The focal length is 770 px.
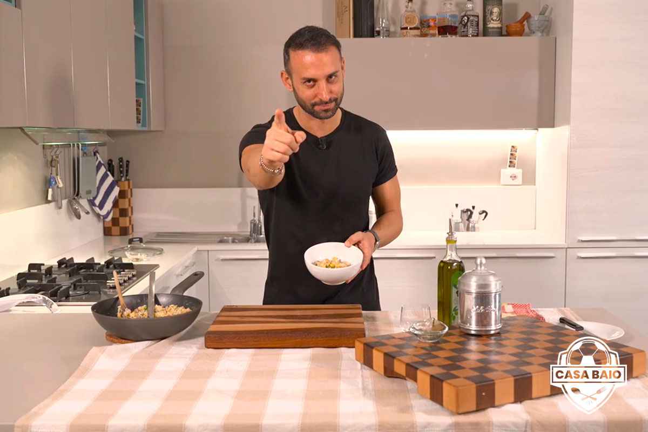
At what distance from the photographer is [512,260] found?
3969mm

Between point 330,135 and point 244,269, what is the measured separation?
171cm

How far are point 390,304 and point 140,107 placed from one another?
171 cm

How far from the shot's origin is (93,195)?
13.6ft

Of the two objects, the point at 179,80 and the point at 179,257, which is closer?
the point at 179,257

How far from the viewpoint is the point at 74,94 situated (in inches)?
118

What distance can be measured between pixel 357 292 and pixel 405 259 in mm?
1569

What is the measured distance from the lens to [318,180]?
239cm

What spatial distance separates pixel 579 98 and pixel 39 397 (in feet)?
10.6

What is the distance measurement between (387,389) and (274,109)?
3.13m

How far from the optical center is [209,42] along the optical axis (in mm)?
4461

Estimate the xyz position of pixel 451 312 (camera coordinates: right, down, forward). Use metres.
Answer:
(0.30, 0.23, 1.79)

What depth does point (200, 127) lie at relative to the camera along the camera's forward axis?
4.52 m

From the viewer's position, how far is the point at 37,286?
2836mm

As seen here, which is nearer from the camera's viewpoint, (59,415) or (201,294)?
(59,415)

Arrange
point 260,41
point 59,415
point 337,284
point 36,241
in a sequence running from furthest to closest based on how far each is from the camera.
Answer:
point 260,41 → point 36,241 → point 337,284 → point 59,415

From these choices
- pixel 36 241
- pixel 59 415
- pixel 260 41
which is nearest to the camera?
pixel 59 415

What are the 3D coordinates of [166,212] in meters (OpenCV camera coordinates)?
(-0.94, -0.02, 4.59)

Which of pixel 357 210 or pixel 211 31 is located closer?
pixel 357 210

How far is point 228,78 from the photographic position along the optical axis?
4461 mm

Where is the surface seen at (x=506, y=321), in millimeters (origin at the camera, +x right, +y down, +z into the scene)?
(428, 248, 1808)

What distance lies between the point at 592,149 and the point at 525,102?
18.2 inches

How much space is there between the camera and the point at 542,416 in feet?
4.44
